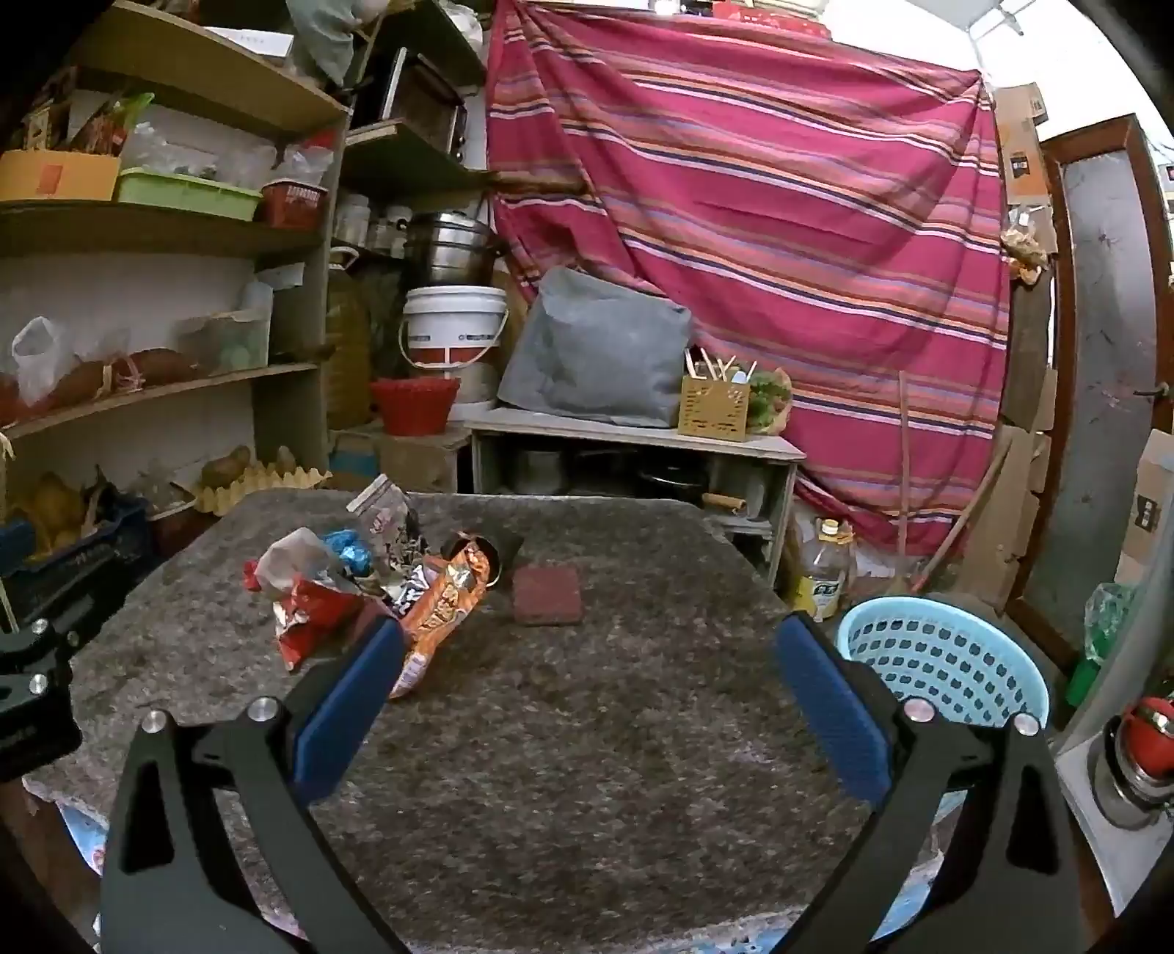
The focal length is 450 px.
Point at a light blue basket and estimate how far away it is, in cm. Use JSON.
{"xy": [947, 661], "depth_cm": 36.8}
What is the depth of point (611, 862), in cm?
16.8
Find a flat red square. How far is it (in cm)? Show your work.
Pixel: (546, 595)
Edges: (511, 596), (580, 593)
Span in the image = √((580 − 511)² + (596 − 593)²) = 69 px
True span ≈ 6.4 cm
Depth = focal length × true span ÷ span in the image = 450 × 6.4 ÷ 69 = 41.7 cm
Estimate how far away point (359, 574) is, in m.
0.397
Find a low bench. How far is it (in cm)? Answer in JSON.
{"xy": [632, 434], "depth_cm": 97.3}
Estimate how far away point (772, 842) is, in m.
0.172
